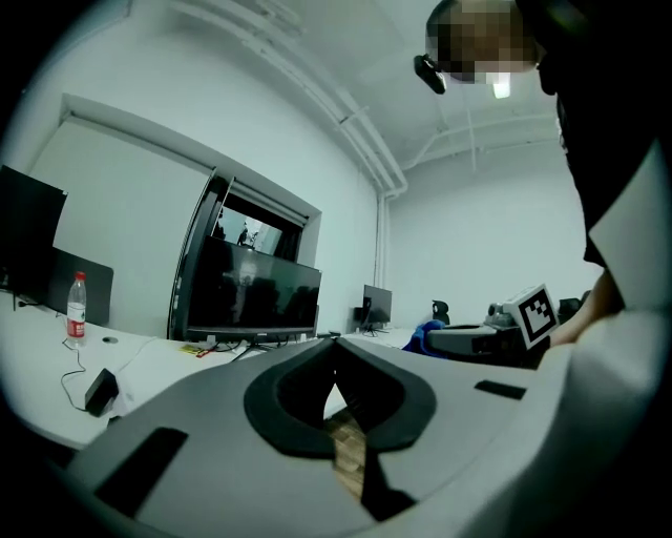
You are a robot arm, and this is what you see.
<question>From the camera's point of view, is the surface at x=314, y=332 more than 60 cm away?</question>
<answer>Yes.</answer>
